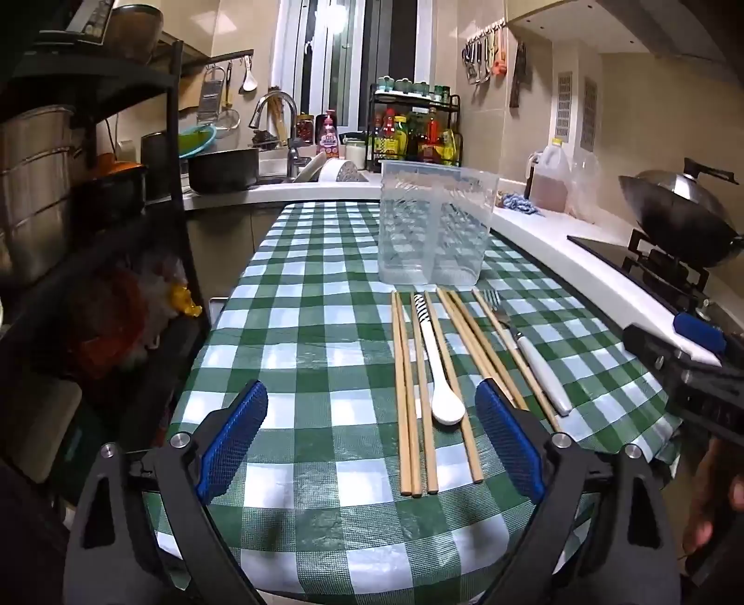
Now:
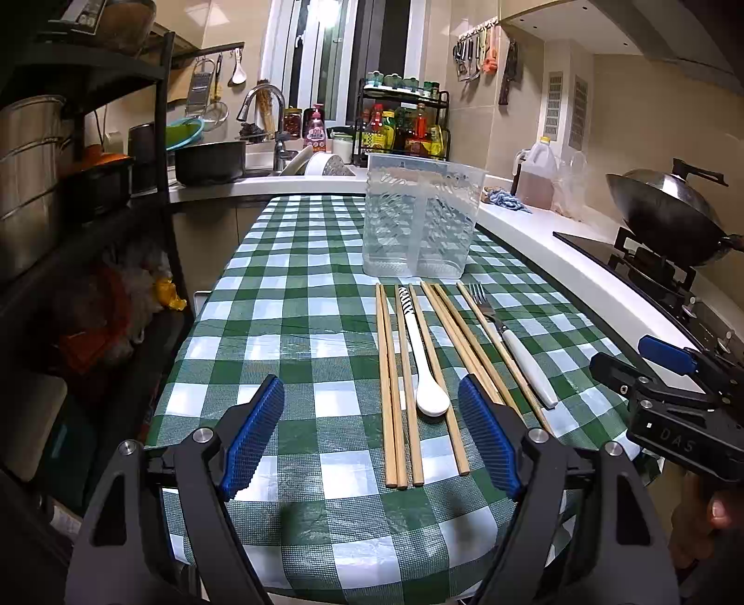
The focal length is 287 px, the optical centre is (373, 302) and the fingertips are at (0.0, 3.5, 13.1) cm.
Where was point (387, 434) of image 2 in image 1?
[403, 442]
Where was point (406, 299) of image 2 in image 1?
[422, 306]
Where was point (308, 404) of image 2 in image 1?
[325, 413]
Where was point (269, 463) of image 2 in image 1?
[285, 471]
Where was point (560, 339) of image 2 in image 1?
[574, 345]
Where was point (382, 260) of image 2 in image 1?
[398, 267]
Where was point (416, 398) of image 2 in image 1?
[431, 406]
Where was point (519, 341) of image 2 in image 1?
[534, 348]
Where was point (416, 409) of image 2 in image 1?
[431, 417]
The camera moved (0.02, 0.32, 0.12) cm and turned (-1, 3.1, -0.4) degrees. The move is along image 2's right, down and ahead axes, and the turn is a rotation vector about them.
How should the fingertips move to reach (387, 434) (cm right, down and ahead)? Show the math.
In image 1: (403, 442)
Lens distortion: small
Corrected for the turn = (403, 442) rotated by (1, -3.1, 0.4) degrees = (386, 435)
Shift in x = 386 - 387 = -1 px, too small to triangulate
Depth ≈ 17.0 cm
Right of the camera ≈ 0.9 cm
Down from the camera ≈ 8.4 cm
From the fingertips = (right, down, depth) - fingertips = (0.9, 8.4, 17.0) - (0.0, 3.5, 13.1) = (0.9, 4.9, 3.9) cm
Between the fingers? no
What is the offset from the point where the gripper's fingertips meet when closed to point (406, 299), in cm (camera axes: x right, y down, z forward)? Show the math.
In image 1: (422, 306)
Lens distortion: small
Corrected for the turn = (422, 306) rotated by (1, -3.1, 0.4) degrees = (406, 301)
Shift in y = 301 - 299 = 2 px, too small to triangulate
Depth ≈ 31.5 cm
Right of the camera = (x - centre x) × depth / focal length = (406 - 373) × 31.5 / 287 = 3.6 cm
Down from the camera = (y - centre y) × depth / focal length = (299 - 302) × 31.5 / 287 = -0.3 cm
From the fingertips = (right, down, depth) - fingertips = (3.6, -0.3, 31.5) - (0.0, 3.5, 13.1) = (3.6, -3.8, 18.4) cm
Between the fingers? no
